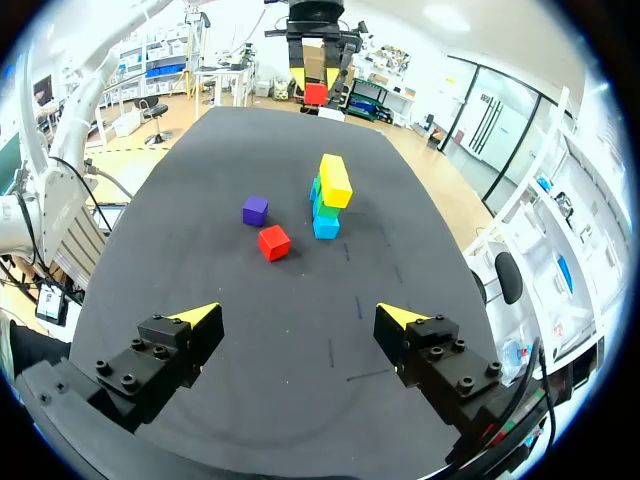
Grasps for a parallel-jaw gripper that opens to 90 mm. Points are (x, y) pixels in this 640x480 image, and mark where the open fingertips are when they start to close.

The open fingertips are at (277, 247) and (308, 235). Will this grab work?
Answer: No

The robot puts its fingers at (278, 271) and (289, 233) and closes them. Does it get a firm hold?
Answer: No

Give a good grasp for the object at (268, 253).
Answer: [[259, 228], [289, 267]]

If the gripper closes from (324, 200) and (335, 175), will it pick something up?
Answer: No

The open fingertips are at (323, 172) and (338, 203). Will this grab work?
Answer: No

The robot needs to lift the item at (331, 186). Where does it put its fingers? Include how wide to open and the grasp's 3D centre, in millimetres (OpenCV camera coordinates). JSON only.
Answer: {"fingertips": [[304, 180], [356, 199]], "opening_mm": 83, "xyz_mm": [35, -64, 307]}

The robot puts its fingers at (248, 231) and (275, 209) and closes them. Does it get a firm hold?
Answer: Yes

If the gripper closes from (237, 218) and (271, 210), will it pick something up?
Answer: Yes

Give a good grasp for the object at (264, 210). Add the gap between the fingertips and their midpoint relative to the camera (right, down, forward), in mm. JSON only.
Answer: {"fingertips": [[239, 211], [272, 219]], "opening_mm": 53, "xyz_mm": [-77, -27, 313]}

